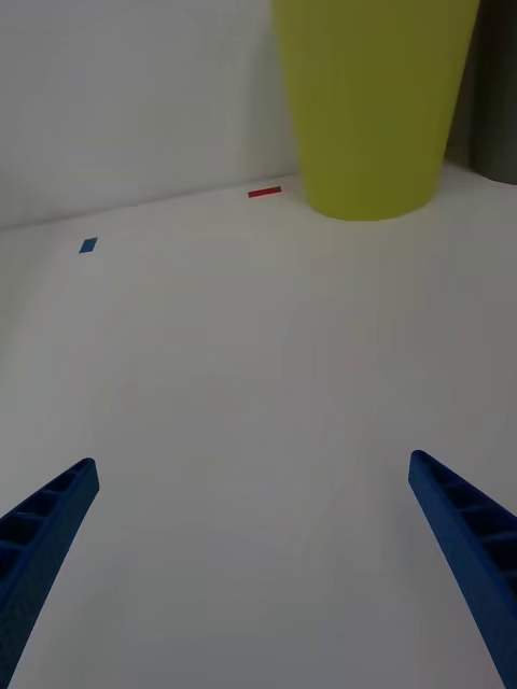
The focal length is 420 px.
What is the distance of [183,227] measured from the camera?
1.767 ft

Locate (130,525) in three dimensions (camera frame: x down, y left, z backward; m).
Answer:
(0.106, 0.075, -0.250)

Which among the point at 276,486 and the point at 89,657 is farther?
the point at 276,486

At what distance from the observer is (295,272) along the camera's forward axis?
1.379ft

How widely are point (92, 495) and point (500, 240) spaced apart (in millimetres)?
418

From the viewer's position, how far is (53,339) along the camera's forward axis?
403 mm

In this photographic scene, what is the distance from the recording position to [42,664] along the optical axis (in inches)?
8.06

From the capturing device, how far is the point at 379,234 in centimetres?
44.7

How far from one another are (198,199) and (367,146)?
0.27 meters

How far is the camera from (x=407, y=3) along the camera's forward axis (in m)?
0.32

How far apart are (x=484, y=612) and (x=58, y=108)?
634 mm

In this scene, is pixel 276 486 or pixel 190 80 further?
pixel 190 80

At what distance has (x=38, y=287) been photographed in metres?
0.48

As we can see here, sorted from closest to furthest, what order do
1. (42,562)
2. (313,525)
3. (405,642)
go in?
(42,562), (405,642), (313,525)

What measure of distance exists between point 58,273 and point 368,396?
395 mm

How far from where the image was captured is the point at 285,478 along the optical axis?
0.26 m

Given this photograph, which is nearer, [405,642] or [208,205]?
[405,642]

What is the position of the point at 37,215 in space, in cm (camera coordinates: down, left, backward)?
(-19.5, 32.7, -62.5)

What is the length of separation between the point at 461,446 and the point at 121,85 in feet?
1.77

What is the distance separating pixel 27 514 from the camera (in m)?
0.12

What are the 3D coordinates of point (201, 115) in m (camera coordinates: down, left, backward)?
(-0.297, 0.071, -0.541)

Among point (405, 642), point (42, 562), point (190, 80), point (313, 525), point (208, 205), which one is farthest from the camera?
point (208, 205)

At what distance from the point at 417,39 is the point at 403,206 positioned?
0.510ft
